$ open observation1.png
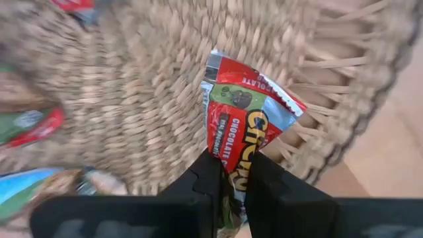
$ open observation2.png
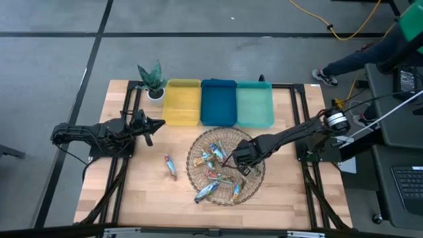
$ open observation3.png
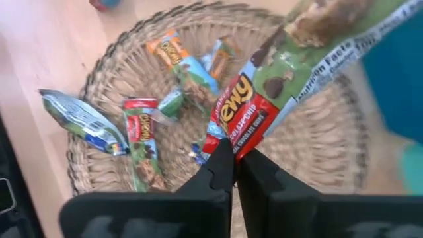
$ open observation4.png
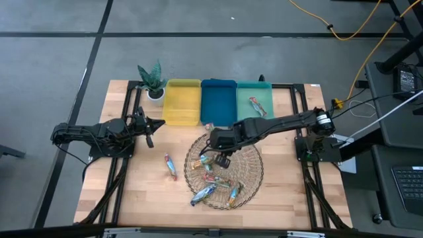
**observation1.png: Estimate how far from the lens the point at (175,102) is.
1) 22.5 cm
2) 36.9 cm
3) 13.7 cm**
3

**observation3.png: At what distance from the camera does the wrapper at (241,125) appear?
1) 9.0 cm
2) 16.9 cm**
1

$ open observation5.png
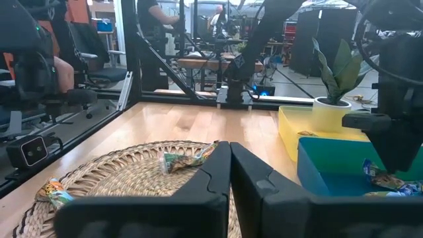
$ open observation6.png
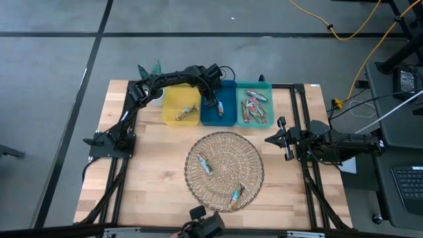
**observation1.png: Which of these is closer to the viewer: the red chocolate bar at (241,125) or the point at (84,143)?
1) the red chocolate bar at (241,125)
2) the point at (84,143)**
1

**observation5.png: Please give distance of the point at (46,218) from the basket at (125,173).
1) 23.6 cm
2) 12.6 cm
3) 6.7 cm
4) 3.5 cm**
2

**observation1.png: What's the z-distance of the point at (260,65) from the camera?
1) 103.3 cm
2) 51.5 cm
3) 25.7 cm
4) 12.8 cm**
4

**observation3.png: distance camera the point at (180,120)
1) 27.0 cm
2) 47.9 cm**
1

